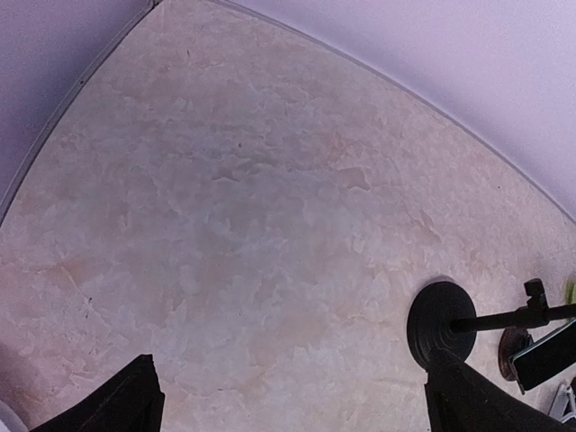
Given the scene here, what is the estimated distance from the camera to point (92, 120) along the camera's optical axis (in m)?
0.28

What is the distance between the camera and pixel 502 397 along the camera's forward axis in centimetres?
5.8

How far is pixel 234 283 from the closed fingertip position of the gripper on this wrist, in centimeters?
19.5

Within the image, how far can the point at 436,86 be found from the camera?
0.46 meters

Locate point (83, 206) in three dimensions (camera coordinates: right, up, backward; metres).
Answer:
(-0.193, 0.009, -0.255)

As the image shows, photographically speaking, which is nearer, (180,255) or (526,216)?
(180,255)

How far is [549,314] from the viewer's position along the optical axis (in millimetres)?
202

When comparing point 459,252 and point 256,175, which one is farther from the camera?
point 459,252

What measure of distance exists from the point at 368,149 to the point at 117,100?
0.30 meters

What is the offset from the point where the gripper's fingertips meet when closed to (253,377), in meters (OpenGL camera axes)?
(-0.033, -0.095, -0.167)

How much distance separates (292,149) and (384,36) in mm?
244

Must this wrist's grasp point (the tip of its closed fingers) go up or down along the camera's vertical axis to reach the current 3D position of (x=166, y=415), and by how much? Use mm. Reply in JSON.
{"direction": "down", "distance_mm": 123}

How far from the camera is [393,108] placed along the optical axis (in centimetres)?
42.5

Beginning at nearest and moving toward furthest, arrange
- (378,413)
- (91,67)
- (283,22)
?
1. (378,413)
2. (91,67)
3. (283,22)

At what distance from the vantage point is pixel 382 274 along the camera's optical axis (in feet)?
1.10

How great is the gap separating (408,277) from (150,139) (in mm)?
319

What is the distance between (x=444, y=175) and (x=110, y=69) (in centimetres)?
46.0

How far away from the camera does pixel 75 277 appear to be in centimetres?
23.5

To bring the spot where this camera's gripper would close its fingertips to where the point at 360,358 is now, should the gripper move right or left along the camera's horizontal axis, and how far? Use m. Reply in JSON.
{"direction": "right", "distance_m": 0.072}

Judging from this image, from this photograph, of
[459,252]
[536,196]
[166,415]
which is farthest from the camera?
[536,196]

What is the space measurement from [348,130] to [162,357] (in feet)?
1.07

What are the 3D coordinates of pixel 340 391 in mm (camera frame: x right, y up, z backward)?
(51, -175, -282)

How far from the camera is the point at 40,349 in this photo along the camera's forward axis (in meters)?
0.20

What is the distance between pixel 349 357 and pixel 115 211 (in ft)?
0.88

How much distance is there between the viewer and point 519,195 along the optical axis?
485 millimetres

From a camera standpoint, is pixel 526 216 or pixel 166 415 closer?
pixel 166 415

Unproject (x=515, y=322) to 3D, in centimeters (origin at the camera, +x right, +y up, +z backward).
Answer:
(21.0, -9.9, -23.2)
